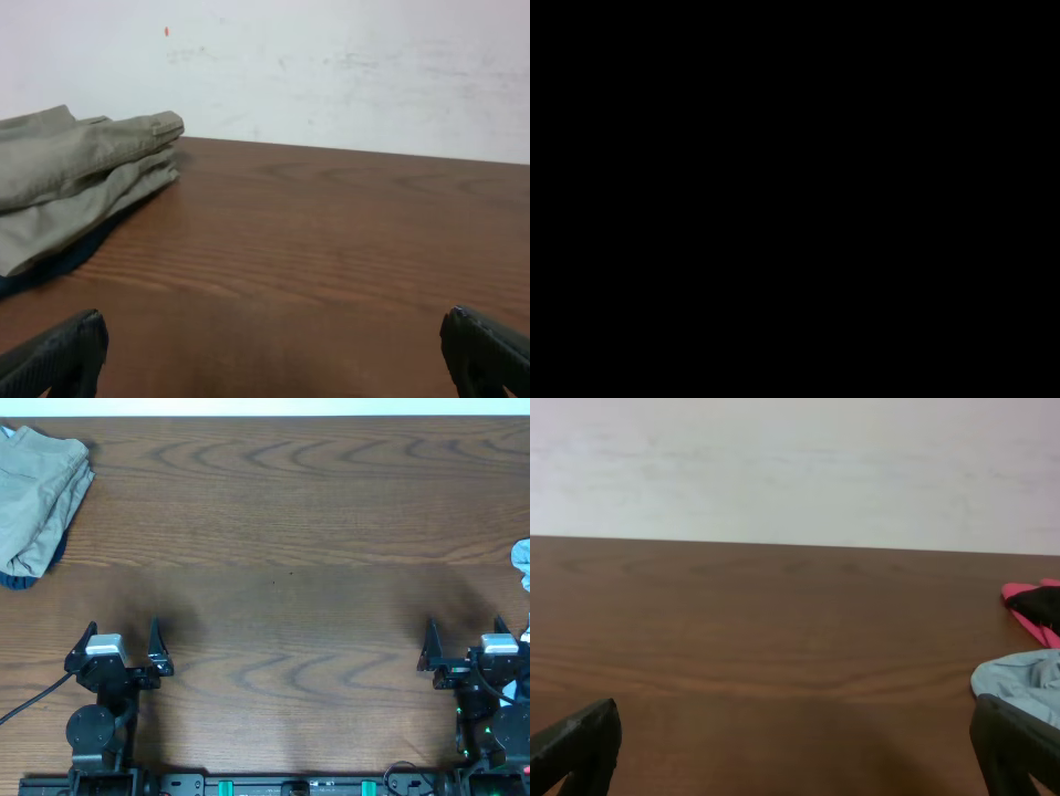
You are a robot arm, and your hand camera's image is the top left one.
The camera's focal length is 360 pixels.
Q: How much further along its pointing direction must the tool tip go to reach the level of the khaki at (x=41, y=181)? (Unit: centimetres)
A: 21.9 cm.
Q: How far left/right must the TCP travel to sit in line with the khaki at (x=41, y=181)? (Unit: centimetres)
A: 20.8 cm left.
